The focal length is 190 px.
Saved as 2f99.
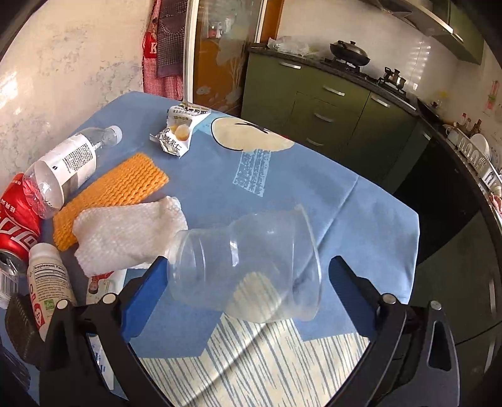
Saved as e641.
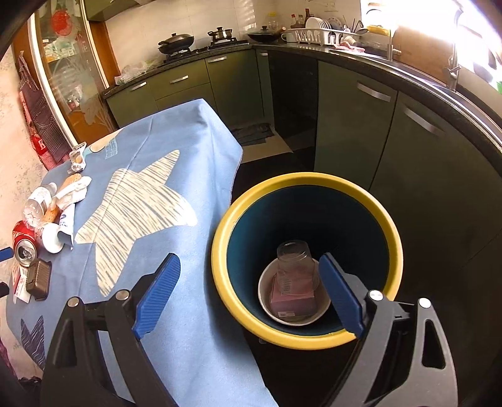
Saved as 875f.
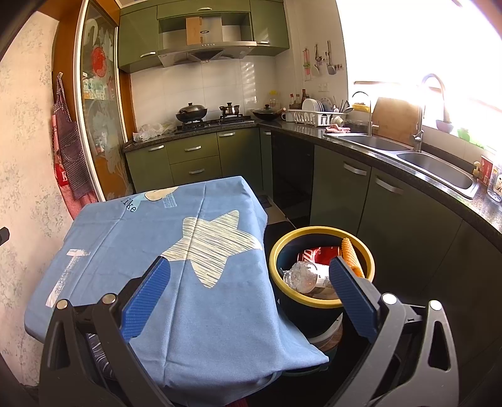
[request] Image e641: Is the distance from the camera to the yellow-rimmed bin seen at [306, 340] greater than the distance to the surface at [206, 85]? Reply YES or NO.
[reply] NO
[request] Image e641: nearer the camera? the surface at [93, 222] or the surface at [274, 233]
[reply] the surface at [93, 222]
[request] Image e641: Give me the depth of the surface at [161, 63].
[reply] 1.280 m
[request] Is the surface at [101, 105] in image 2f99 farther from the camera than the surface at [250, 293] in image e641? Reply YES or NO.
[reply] YES
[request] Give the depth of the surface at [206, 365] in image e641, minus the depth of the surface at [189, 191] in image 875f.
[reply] -0.454 m
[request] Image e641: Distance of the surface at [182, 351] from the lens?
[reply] 0.115 m
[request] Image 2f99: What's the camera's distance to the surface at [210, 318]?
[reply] 0.123 m
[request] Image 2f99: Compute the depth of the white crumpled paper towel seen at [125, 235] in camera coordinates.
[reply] 0.115 m
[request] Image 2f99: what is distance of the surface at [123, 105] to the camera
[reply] 0.310 m
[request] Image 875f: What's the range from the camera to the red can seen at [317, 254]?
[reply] 0.452 m
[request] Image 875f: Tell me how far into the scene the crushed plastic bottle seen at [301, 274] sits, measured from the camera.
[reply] 0.324 m
